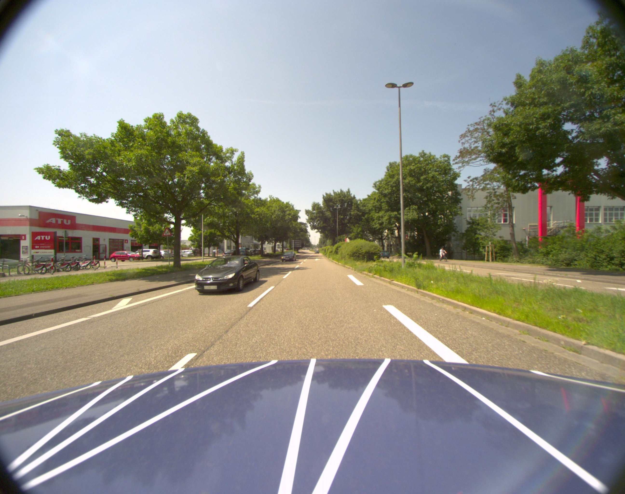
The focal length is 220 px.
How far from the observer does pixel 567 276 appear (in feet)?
41.0

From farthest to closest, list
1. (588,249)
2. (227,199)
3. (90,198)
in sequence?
(588,249)
(227,199)
(90,198)

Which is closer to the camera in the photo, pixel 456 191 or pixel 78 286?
pixel 78 286

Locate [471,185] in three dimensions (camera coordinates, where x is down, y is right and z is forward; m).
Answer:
(-8.28, 20.33, 28.35)

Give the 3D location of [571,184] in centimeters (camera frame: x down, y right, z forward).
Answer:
(-448, 1778, 1515)

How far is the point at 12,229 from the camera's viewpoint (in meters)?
27.3

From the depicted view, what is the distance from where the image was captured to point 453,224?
107ft

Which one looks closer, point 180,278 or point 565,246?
point 180,278

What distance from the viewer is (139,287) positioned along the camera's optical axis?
999 cm

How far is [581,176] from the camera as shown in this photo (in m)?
13.5

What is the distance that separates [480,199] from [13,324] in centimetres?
5244

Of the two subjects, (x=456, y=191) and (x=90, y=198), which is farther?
(x=456, y=191)

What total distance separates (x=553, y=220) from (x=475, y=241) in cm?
2238

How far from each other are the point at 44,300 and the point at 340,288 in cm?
1038

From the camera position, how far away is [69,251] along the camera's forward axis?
36402 millimetres

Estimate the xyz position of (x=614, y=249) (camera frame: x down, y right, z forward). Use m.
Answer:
(0.02, 25.31, 18.48)

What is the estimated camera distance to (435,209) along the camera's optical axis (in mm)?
31356

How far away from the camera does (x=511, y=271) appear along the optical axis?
1588cm

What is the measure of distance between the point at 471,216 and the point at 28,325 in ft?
147

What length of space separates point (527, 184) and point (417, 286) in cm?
1660

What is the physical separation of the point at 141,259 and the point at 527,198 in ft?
210

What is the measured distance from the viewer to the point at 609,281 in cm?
1065

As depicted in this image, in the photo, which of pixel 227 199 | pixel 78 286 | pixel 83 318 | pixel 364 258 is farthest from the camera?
pixel 364 258
